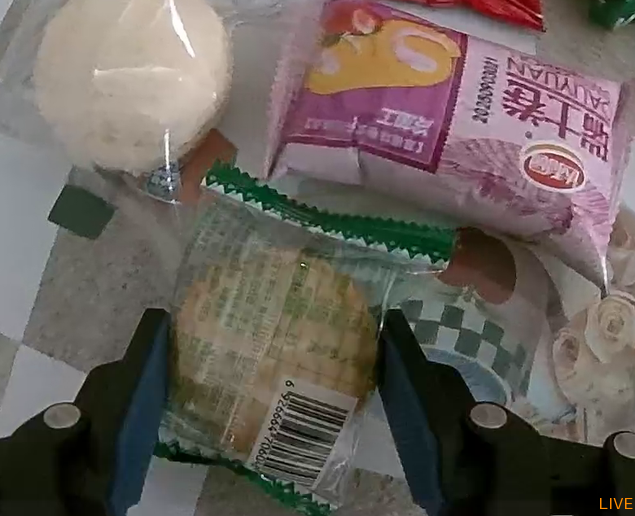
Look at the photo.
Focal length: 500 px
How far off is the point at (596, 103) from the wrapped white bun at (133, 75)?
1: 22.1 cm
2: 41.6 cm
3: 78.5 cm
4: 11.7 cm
4
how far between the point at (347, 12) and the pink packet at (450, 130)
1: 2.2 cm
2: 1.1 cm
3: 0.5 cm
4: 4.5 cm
4
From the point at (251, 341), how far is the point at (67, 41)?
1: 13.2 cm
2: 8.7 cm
2
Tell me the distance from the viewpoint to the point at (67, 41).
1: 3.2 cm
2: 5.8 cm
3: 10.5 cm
3
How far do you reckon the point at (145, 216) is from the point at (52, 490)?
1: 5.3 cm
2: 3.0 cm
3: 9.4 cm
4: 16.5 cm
3
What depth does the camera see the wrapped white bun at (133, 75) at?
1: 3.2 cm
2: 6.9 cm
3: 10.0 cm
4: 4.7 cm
3
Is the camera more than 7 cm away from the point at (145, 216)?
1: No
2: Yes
2
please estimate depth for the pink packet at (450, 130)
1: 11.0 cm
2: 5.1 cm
1
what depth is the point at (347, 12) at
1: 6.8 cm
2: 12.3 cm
2
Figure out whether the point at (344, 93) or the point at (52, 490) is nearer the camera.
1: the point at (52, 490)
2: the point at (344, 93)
1
